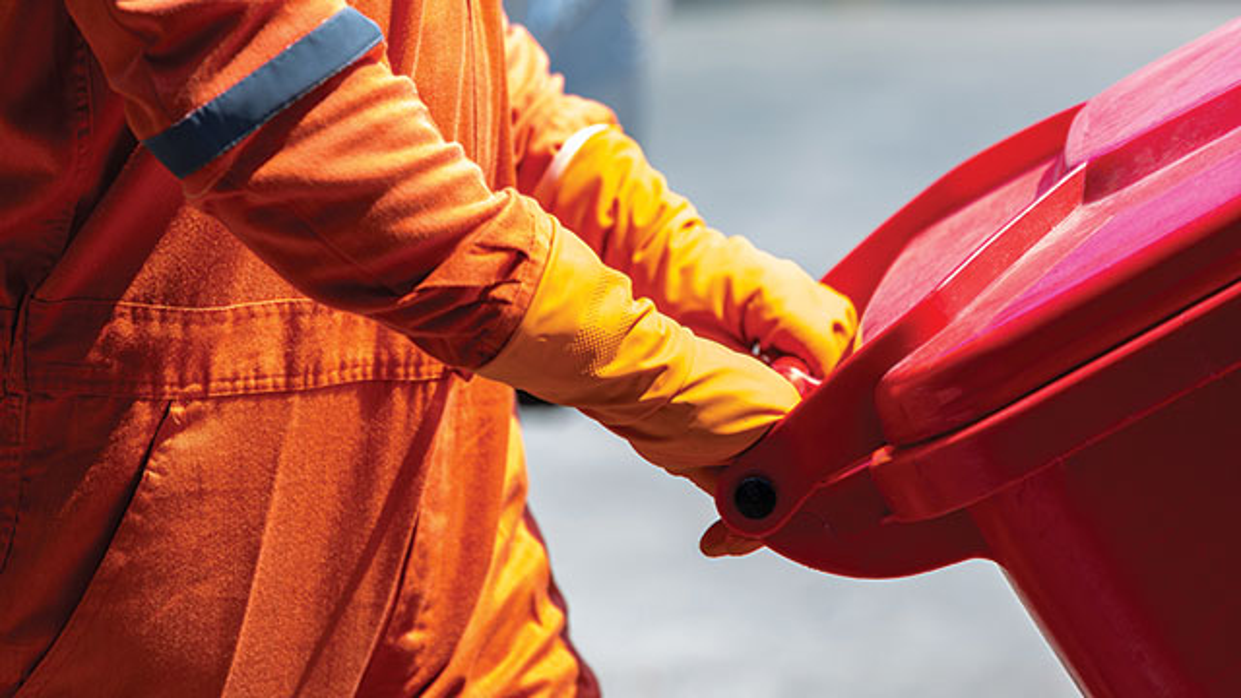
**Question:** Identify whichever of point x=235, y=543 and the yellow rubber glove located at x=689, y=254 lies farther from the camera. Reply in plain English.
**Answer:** That's the yellow rubber glove located at x=689, y=254.

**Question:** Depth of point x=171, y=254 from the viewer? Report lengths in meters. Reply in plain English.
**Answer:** I'd say 1.41 m.

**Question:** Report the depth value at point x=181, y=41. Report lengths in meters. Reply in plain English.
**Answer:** It's 1.28 m away.

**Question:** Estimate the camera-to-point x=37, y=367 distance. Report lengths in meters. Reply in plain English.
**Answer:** Roughly 1.40 m.

